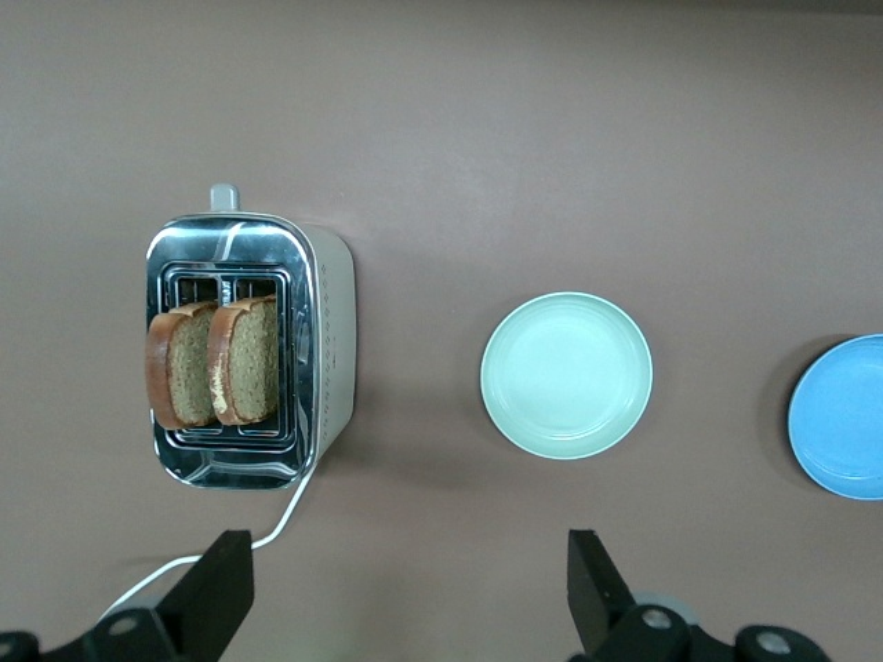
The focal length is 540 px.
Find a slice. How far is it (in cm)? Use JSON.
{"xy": [175, 371], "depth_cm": 43.3}
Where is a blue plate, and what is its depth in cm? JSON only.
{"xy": [835, 417], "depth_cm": 63.1}
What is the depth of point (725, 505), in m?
0.657
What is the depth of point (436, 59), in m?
0.601
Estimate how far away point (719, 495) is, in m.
0.655
